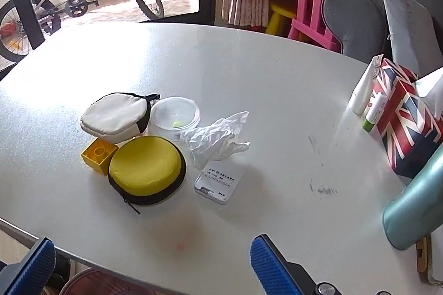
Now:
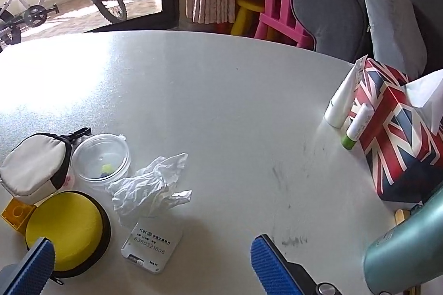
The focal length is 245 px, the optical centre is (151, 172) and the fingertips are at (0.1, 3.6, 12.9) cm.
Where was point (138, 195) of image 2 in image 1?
[213, 138]
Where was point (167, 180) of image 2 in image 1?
[233, 130]
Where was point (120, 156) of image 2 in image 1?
[191, 114]
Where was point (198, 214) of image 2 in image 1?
[253, 163]
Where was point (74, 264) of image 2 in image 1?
[157, 189]
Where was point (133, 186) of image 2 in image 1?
[208, 132]
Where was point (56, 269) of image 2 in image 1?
[138, 194]
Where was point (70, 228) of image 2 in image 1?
[154, 161]
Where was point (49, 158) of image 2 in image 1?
[132, 109]
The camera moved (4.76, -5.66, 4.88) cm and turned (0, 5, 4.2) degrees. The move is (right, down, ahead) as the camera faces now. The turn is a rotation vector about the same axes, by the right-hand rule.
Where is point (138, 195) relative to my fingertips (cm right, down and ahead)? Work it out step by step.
Same point in image 1: (213, 138)
Lens distortion: small
With the camera's turn undone = (213, 138) rotated by (0, -5, -4.2) degrees = (188, 135)
Disparity in y = 135 - 195 = -60 px
Pixels from centre = 135 - 172 = -37 px
Depth = (focal length × move down - pixels from centre × move ahead) / disparity = (245 × (-5.66) - (-37) × 4.88) / (-60) = (-1386.7 - (-180.56)) / (-60) = -1206.14 / (-60) = 20.1 cm
Right of the camera = (x - centre x) × depth / focal length = (138 - 151) × 20.1 / 245 = -1.1 cm
Down from the camera = (y - centre y) × depth / focal length = (195 - 172) × 20.1 / 245 = 1.9 cm
From the fingertips = (right, down, depth) - fingertips = (-1.1, 1.9, 20.1) - (0.1, 3.6, 12.9) = (-1.2, -1.7, 7.2) cm
Would closing now pinch that exact spot? no
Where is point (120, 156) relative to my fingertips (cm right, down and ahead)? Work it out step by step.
Same point in image 1: (191, 114)
Lens distortion: small
With the camera's turn undone = (191, 114) rotated by (0, -5, -4.2) degrees = (165, 113)
Disparity in x = 165 - 120 = 45 px
Pixels from centre = 165 - 151 = 14 px
Depth = (focal length × move right - pixels from centre × move ahead) / disparity = (245 × 4.76 - 14 × 4.88) / 45 = (1166.2 - 68.32) / 45 = 1097.88 / 45 = 24.4 cm
Right of the camera = (x - centre x) × depth / focal length = (120 - 151) × 24.4 / 245 = -3.1 cm
Down from the camera = (y - centre y) × depth / focal length = (156 - 172) × 24.4 / 245 = -1.6 cm
From the fingertips = (right, down, depth) - fingertips = (-3.1, -1.6, 24.4) - (0.1, 3.6, 12.9) = (-3.2, -5.2, 11.5) cm
Would closing now pinch that exact spot? no
